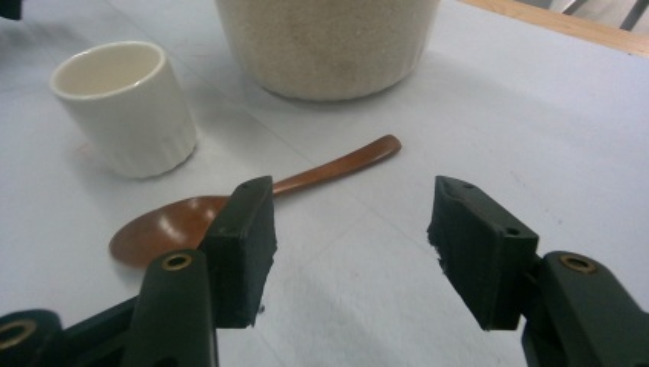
Question: To move the view from the cup over to the reddish-brown handle, should the camera pan left or right?
1. right
2. left
Answer: 1

Question: Which side of the cup is the reddish-brown handle on, right or left?
1. left
2. right
Answer: 2

Question: Which of the cup or the reddish-brown handle survives longer if the picture is cropped upward from its bottom?
1. the cup
2. the reddish-brown handle
Answer: 1

Question: Does a band rising from the image's bottom edge touch the reddish-brown handle before it touches the cup?
1. yes
2. no
Answer: 1

